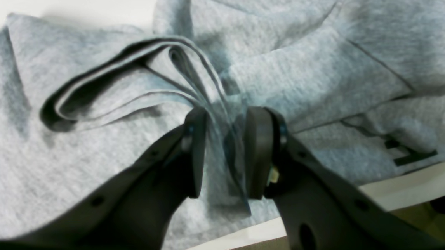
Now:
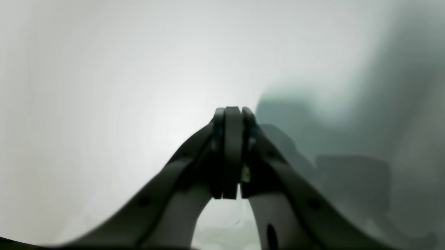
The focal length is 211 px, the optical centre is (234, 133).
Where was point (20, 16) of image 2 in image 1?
out of view
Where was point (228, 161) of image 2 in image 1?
moved
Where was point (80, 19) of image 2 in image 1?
out of view
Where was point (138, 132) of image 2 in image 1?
out of view
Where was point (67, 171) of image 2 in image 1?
out of view
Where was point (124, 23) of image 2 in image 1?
out of view
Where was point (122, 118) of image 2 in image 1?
out of view
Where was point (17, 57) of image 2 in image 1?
out of view
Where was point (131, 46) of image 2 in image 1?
out of view
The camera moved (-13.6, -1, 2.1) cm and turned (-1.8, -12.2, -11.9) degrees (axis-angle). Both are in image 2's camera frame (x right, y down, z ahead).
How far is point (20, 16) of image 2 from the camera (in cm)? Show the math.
In image 1: out of view, so can't triangulate
Estimated depth: about 18.5 cm
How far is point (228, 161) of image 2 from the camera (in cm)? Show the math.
In image 1: it moved, so can't triangulate
Estimated depth: about 9.7 cm
